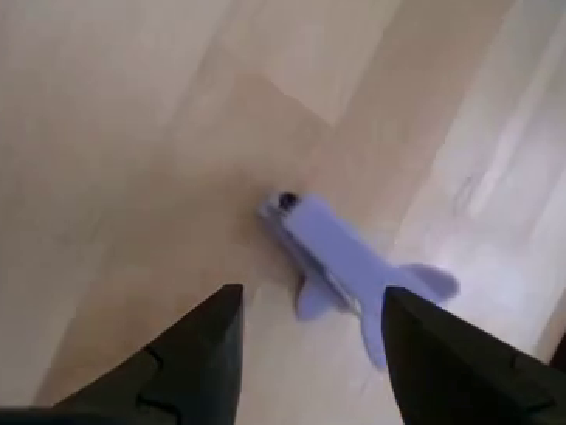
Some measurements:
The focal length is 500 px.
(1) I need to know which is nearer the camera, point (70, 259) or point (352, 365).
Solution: point (70, 259)
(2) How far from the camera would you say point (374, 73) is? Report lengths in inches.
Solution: 6
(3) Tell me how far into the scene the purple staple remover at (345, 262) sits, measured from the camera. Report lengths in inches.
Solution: 5
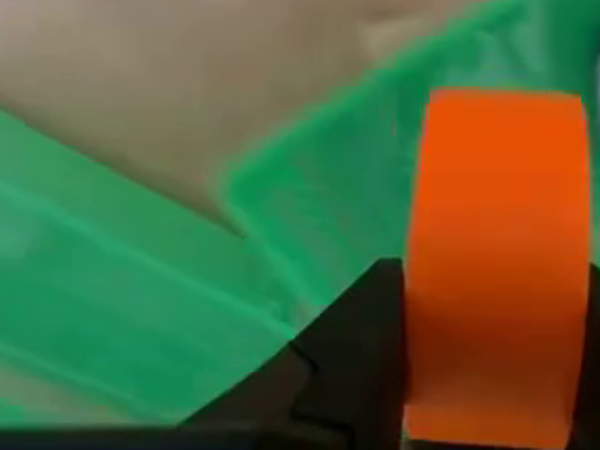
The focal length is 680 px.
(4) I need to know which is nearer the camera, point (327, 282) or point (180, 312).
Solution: point (327, 282)
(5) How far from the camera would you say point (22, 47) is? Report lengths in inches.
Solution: 9
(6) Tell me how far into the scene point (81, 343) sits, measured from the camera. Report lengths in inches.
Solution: 11
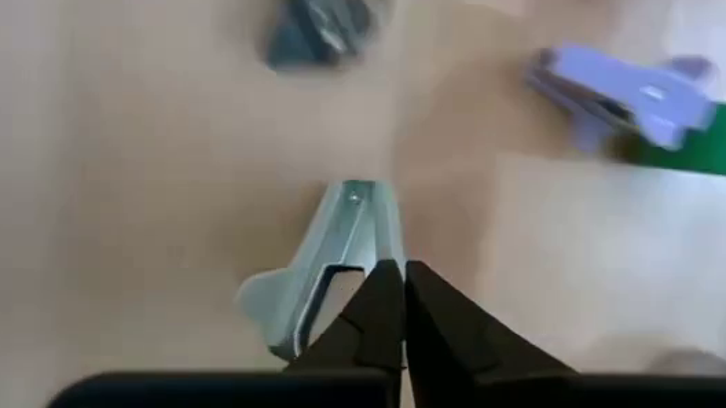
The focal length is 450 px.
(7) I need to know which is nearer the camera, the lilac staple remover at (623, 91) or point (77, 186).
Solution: point (77, 186)
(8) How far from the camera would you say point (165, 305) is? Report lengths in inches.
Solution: 5
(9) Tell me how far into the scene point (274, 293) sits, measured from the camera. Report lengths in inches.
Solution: 5
